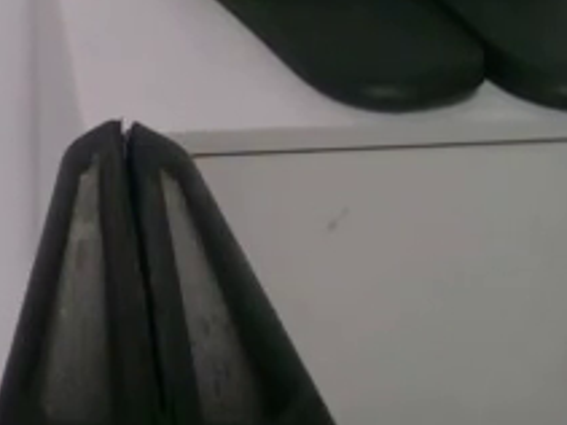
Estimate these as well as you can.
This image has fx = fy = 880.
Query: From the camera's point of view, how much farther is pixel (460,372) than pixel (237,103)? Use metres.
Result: Around 0.130 meters, I think.
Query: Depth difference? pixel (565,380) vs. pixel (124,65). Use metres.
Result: My estimate is 0.153 meters.
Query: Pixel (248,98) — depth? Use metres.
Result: Roughly 0.348 meters from the viewpoint.
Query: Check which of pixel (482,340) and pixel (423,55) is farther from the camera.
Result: Pixel (482,340) is further away.
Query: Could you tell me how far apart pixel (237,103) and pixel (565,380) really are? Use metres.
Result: It comes to 0.261 meters.
